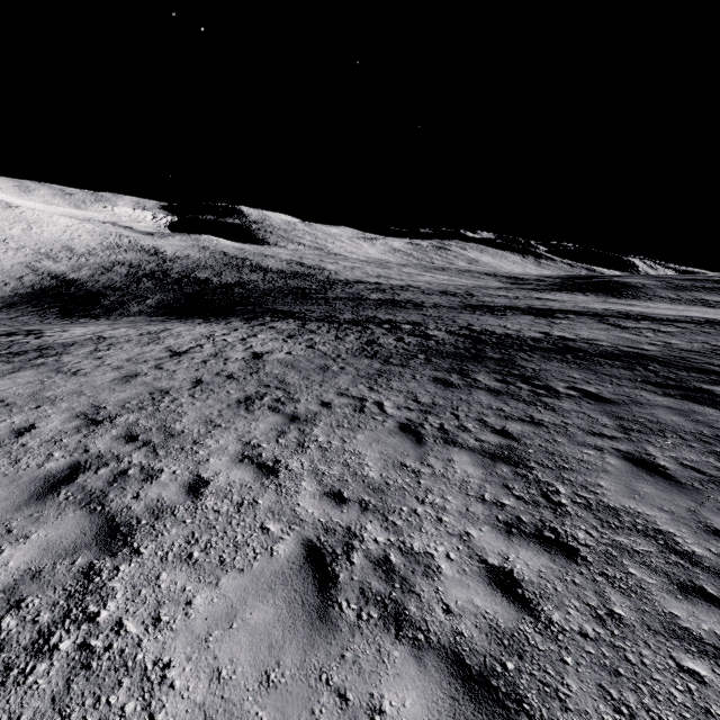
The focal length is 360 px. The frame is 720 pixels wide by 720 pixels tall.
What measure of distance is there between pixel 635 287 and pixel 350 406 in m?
80.2

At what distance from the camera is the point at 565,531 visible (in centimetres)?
458

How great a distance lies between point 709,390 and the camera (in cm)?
1017

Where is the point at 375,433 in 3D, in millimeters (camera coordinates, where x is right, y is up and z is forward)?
(310, -1503, 7344)

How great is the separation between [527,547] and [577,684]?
1524 mm

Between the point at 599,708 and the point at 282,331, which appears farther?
the point at 282,331

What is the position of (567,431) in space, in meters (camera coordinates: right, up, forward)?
(4.40, -1.51, 7.63)

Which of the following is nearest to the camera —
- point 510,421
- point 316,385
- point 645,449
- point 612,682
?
point 612,682

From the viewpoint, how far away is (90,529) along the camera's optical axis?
4.20 m

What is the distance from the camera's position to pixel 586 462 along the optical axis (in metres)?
6.32

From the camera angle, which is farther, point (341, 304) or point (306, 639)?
point (341, 304)

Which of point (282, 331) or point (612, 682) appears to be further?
point (282, 331)

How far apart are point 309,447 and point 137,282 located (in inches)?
3054

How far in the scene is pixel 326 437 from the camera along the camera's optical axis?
7102 millimetres

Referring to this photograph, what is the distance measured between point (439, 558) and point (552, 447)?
4057 mm

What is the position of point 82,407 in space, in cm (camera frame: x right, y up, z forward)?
(-612, -106, 795)

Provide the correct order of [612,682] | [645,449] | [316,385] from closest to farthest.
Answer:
[612,682] → [645,449] → [316,385]

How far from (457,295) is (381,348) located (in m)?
38.5

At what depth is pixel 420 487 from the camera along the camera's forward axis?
17.9ft

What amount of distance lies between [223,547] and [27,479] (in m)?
3.37

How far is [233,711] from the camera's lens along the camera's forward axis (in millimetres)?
2516

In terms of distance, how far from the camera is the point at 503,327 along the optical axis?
22062 mm

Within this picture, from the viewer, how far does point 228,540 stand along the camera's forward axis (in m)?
4.15
